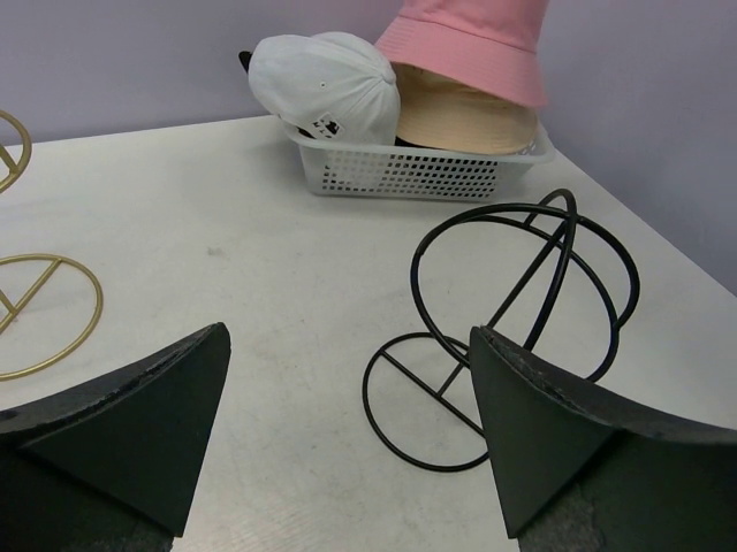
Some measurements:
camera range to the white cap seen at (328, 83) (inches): 18.4
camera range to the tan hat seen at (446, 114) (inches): 21.3
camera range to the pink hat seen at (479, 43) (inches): 19.6
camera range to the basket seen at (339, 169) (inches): 21.8
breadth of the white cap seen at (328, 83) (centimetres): 16.1
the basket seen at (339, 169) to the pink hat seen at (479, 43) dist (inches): 8.3
